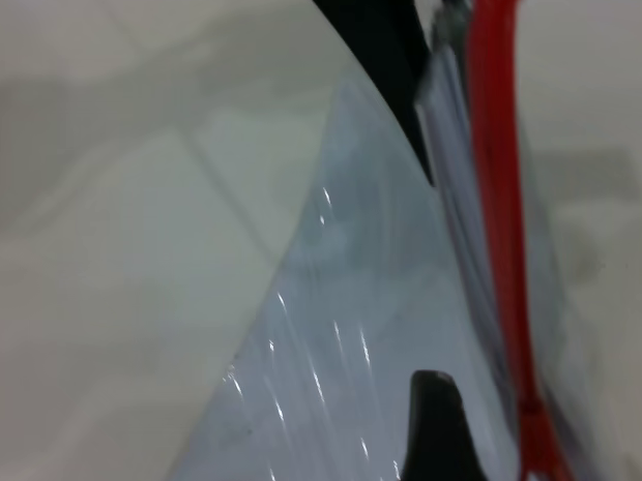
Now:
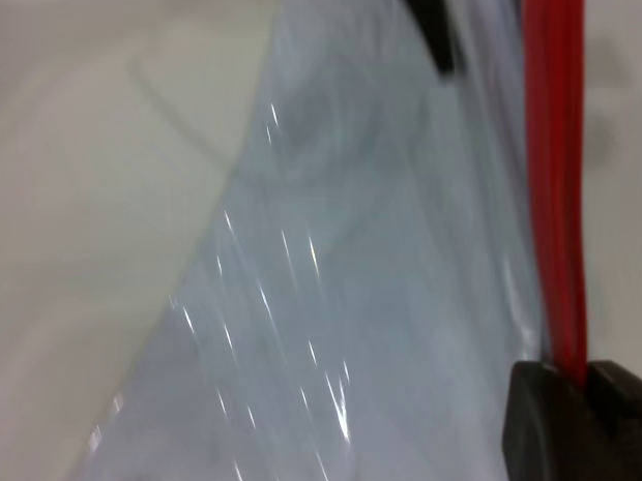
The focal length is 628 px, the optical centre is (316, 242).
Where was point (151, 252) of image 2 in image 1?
[194, 345]
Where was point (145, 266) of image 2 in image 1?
[188, 358]
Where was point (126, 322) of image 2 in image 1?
[167, 413]
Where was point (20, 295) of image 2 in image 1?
[67, 382]
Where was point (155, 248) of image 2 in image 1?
[198, 341]
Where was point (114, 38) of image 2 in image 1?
[170, 144]
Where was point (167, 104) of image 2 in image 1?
[216, 206]
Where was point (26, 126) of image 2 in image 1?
[84, 221]
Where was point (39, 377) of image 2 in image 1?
[80, 464]
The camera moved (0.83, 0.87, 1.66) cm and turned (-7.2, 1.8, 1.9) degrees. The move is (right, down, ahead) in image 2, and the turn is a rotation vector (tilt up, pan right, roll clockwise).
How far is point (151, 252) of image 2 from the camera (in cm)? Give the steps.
Match in image 1: (194, 345)
Lens distortion: small
Corrected for the turn = (194, 345) rotated by (7.2, -1.8, -1.9) degrees = (177, 270)
Disparity in x = 177 − 151 = 26 px
Pixels from centre = 177 − 316 = -139 px
Depth = (focal length × move right − pixels from centre × move ahead) / disparity = (628 × 0.83 − (-139) × 1.66) / 26 = (521.24 − (-230.74)) / 26 = 751.98 / 26 = 28.9 cm
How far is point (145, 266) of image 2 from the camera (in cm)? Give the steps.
Match in image 1: (188, 358)
Lens distortion: small
Corrected for the turn = (188, 358) rotated by (7.2, -1.8, -1.9) degrees = (172, 283)
Disparity in x = 172 − 145 = 27 px
Pixels from centre = 172 − 316 = -144 px
Depth = (focal length × move right − pixels from centre × move ahead) / disparity = (628 × 0.83 − (-144) × 1.66) / 27 = (521.24 − (-239.04)) / 27 = 760.28 / 27 = 28.2 cm
